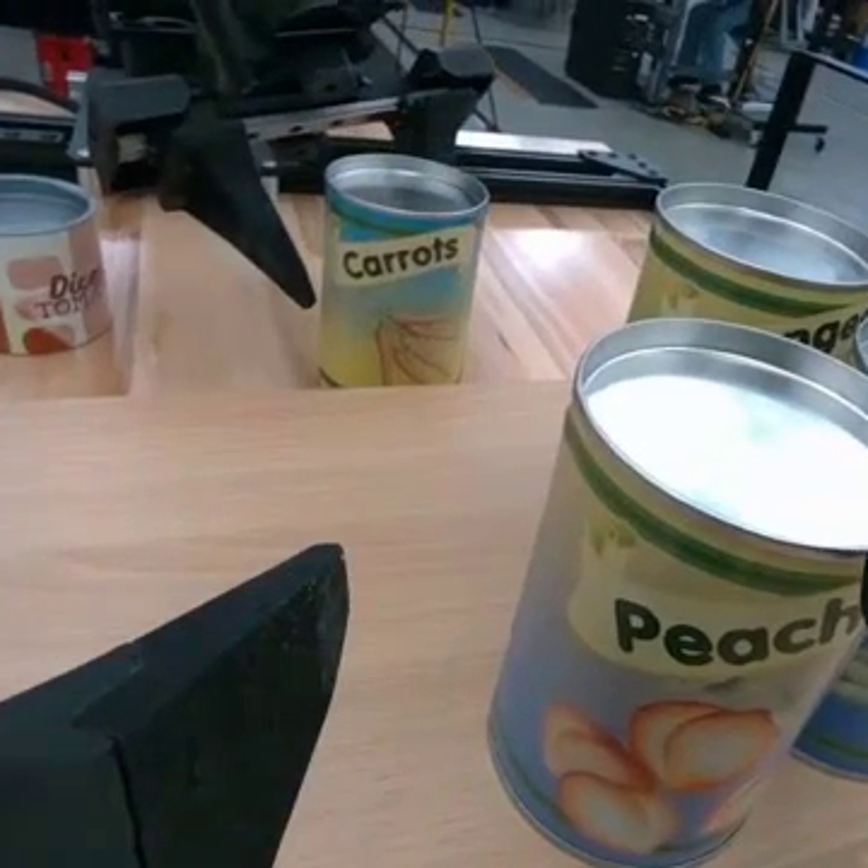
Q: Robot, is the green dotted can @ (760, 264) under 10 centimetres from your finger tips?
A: No.
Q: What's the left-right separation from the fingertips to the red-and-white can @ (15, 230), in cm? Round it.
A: Laterally, the red-and-white can @ (15, 230) lies away from the gripper tips by 23 centimetres to the left.
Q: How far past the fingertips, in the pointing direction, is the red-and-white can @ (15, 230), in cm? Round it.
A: In the pointing direction, the distance still to close between the jaws and the red-and-white can @ (15, 230) is 23 centimetres.
